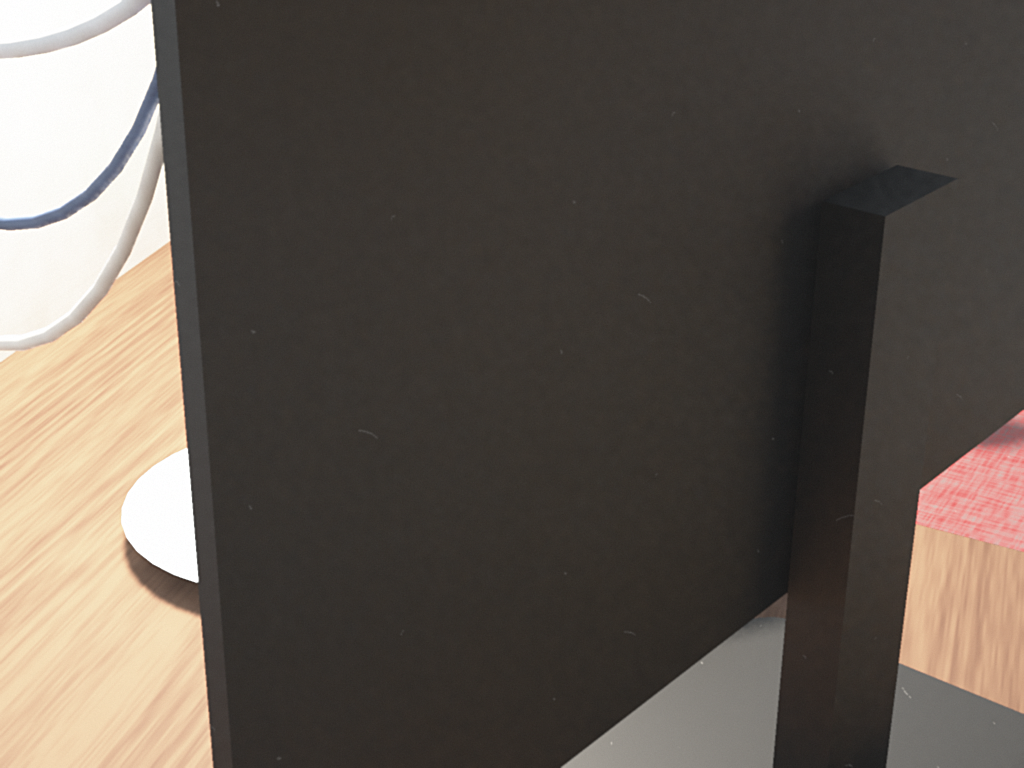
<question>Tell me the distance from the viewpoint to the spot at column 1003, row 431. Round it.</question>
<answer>107 cm.</answer>
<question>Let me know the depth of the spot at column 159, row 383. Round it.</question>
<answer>113 cm.</answer>
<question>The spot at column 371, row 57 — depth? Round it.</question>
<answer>41 cm.</answer>
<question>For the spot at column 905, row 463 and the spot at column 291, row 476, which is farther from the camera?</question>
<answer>The spot at column 905, row 463.</answer>
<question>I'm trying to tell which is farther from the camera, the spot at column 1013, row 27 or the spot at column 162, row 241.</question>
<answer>The spot at column 162, row 241.</answer>
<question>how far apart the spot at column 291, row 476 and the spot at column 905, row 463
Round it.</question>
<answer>31 cm.</answer>
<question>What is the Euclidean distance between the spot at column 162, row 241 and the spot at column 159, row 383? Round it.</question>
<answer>26 cm.</answer>
